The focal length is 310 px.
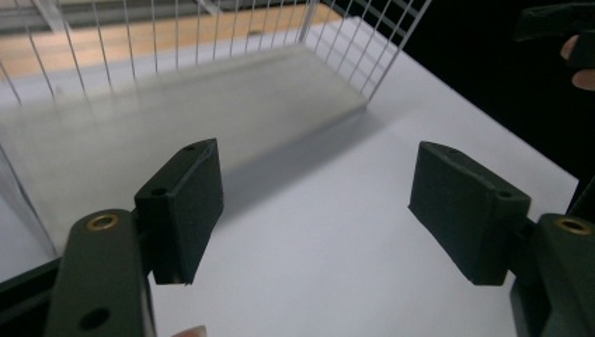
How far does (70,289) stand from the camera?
50 mm

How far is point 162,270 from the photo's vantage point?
0.08 m

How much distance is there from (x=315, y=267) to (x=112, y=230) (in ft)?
0.78

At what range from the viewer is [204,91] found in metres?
0.38

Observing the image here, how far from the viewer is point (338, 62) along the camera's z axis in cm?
55.7

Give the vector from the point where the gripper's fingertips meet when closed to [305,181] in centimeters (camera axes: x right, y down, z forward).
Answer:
(0.4, 1.9, 23.6)

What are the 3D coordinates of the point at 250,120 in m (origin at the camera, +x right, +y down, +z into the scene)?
(-0.058, -0.060, 0.376)

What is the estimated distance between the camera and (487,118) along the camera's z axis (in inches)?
24.00

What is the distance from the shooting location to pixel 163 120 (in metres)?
0.33

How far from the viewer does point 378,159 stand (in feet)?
1.34

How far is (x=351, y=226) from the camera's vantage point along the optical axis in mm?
325

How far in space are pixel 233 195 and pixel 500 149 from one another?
1.614 feet

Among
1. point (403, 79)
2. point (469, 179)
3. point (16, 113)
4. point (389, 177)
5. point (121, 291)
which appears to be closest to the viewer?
point (121, 291)

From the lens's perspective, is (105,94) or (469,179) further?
(105,94)

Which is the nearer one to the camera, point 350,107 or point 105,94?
point 105,94

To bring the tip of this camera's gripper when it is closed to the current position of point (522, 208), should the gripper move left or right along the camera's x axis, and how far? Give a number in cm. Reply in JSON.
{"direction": "right", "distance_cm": 5.1}

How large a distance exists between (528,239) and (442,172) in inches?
1.14

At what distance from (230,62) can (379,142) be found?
0.24 metres

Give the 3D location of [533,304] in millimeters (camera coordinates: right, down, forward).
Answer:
(54, 31, 69)

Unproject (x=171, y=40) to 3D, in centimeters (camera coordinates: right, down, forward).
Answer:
(-18.5, -19.0, 44.6)

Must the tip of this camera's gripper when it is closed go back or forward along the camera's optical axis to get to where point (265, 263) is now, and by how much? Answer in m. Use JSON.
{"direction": "forward", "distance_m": 0.164}

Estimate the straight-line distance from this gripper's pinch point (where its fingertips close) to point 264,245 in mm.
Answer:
193

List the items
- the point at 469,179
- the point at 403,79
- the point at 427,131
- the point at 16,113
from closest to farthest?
1. the point at 469,179
2. the point at 16,113
3. the point at 427,131
4. the point at 403,79

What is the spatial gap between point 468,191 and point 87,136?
0.33 metres

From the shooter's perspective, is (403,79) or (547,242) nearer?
(547,242)

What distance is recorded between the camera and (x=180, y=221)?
2.96 inches

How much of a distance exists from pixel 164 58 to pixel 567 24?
1.436ft
